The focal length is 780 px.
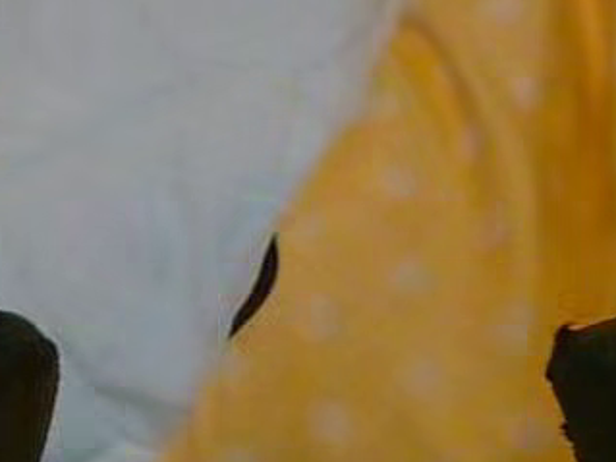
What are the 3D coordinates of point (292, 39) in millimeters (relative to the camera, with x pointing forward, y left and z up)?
(262, 5, 62)

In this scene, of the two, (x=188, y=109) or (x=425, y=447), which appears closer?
(x=425, y=447)

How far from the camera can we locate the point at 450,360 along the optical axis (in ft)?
0.63

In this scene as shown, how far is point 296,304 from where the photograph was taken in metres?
0.20

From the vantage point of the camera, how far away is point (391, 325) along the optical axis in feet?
0.64

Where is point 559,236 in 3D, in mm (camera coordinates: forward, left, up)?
(205, -63, -2)

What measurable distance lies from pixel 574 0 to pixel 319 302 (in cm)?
11.8

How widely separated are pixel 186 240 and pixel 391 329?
0.194ft

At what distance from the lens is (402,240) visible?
0.20 metres

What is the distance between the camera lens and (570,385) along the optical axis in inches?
3.91

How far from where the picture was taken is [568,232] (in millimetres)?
206

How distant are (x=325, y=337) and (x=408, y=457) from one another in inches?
1.38

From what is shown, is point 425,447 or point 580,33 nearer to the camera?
point 425,447

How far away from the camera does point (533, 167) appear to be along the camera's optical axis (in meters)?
0.21

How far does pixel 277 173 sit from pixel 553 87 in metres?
0.08

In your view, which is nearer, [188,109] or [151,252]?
[151,252]

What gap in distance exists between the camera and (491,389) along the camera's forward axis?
7.45 inches

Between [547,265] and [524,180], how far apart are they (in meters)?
0.02

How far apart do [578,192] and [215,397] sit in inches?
4.25

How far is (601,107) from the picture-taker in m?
0.22

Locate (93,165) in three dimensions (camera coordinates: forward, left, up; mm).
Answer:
(238, 66, 20)
